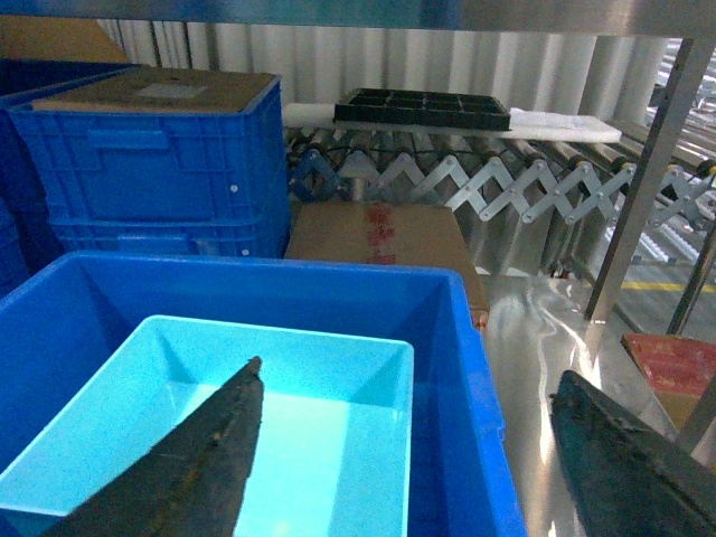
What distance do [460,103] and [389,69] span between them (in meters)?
0.464

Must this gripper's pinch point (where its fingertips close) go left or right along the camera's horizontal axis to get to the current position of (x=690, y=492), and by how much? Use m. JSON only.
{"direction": "right", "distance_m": 0.040}

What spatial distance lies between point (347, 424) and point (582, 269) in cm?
153.5

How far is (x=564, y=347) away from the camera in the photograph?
37.48 inches

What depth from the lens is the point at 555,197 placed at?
44.36 inches

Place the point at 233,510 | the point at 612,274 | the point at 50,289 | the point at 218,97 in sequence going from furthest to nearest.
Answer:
the point at 612,274
the point at 218,97
the point at 50,289
the point at 233,510

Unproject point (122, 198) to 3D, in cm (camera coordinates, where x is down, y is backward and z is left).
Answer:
(-11.8, -66.0, 35.5)

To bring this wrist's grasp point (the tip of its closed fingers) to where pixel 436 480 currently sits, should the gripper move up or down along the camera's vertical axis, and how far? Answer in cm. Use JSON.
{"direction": "down", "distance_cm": 18.2}

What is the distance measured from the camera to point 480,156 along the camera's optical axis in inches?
44.73

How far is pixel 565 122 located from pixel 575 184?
11.24 inches

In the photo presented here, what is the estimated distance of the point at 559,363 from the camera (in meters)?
0.920

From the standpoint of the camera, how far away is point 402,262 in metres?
0.883

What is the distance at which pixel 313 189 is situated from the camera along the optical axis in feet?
3.868

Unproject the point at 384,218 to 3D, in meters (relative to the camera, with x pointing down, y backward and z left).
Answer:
(-0.137, -1.036, -0.049)

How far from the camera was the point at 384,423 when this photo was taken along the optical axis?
52.5cm

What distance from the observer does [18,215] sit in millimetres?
698

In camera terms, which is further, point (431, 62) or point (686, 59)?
point (431, 62)

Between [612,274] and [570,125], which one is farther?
[570,125]

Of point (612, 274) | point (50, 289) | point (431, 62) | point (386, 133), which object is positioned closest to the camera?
point (50, 289)

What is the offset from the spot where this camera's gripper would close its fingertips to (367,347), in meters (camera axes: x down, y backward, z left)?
(0.055, -0.404, 0.004)

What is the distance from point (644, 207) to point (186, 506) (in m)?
1.034

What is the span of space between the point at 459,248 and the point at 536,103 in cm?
96.0

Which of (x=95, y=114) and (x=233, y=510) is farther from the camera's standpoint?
(x=95, y=114)

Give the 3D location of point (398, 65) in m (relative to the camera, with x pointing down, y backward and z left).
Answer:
(-0.771, -1.616, -0.129)

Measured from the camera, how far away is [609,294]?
0.981 metres

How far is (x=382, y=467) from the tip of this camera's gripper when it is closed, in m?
0.415

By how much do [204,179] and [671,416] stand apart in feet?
3.243
